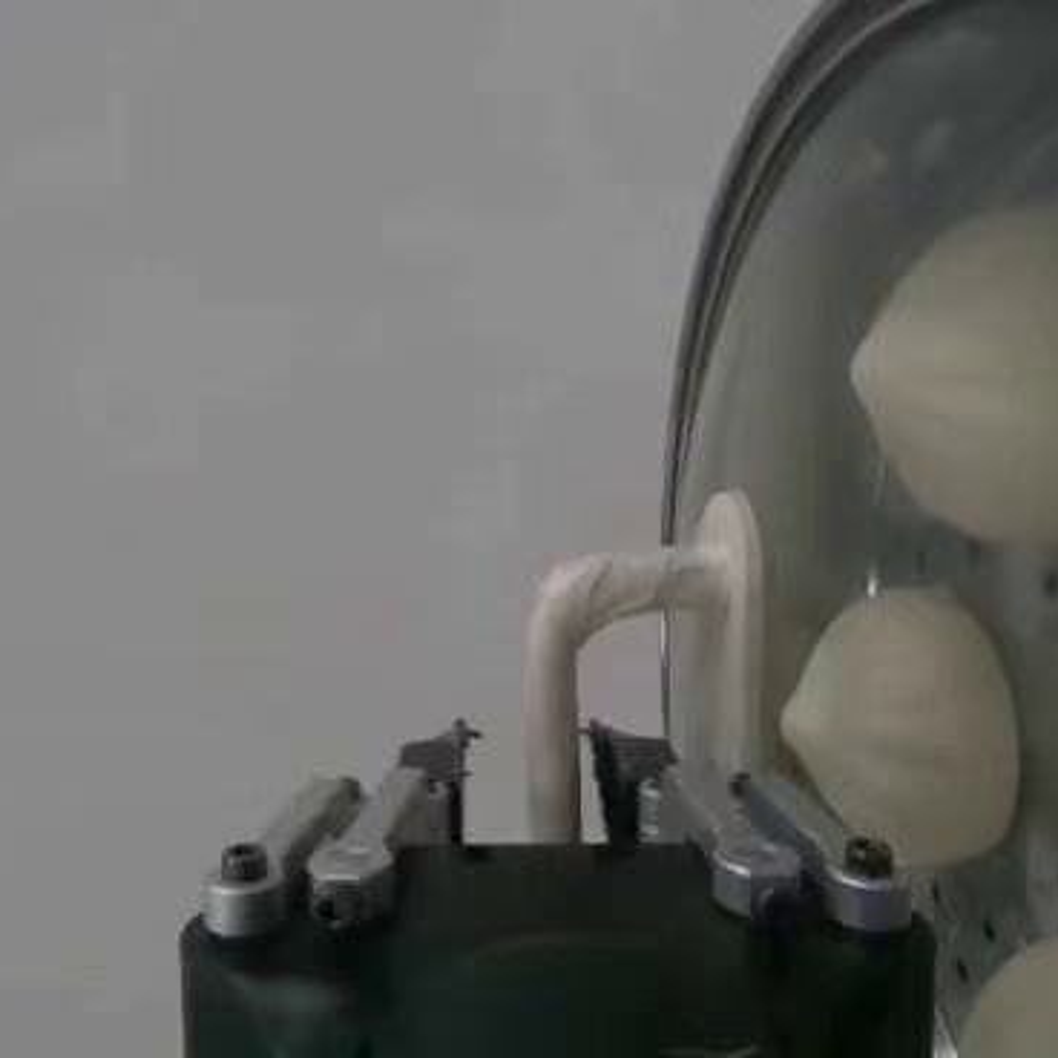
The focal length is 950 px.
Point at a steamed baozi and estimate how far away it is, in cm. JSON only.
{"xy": [1022, 369], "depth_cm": 18.2}
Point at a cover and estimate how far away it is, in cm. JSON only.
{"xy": [777, 346], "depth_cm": 26.6}
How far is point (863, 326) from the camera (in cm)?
25.9
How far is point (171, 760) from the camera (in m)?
0.473
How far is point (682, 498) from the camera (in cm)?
29.9
